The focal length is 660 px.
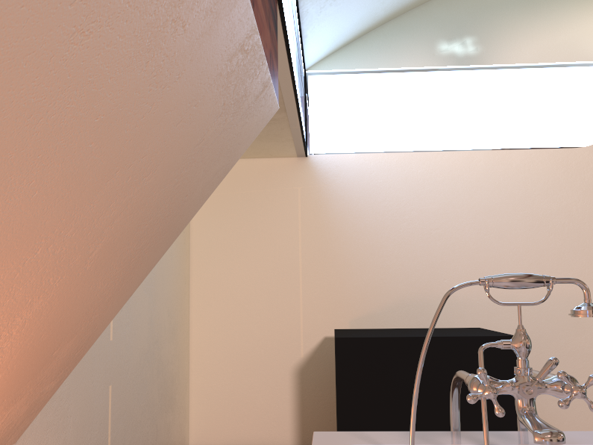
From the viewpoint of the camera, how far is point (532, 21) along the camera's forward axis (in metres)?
4.57

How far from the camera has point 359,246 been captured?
4.39 m

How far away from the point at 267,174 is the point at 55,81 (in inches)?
141

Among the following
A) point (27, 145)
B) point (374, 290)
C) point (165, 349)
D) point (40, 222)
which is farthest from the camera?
point (374, 290)

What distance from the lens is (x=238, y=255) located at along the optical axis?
442 centimetres

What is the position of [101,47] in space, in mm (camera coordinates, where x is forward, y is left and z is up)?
(945, 280, 250)

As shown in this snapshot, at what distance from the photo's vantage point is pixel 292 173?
14.7ft

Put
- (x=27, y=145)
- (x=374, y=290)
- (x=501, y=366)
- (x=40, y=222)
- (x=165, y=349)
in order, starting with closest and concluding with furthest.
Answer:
(x=27, y=145) < (x=40, y=222) < (x=501, y=366) < (x=165, y=349) < (x=374, y=290)

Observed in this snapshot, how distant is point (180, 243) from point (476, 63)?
7.67ft

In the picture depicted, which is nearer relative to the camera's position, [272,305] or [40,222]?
[40,222]

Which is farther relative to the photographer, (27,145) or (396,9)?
(396,9)

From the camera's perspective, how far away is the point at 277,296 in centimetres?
438

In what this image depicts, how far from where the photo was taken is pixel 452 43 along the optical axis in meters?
4.58

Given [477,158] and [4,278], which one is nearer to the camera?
[4,278]

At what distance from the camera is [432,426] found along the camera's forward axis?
317 centimetres

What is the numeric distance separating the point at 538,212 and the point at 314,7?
77.9 inches

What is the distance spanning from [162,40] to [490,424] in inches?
105

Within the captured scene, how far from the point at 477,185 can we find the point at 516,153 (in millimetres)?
340

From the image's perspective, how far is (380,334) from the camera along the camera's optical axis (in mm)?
3467

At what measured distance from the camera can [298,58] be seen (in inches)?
169

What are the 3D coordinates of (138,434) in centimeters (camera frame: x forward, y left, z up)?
(320, 77, -103)

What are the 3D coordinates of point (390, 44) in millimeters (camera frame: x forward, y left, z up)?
(4598, -651, 1233)

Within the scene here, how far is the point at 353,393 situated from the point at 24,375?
1911mm
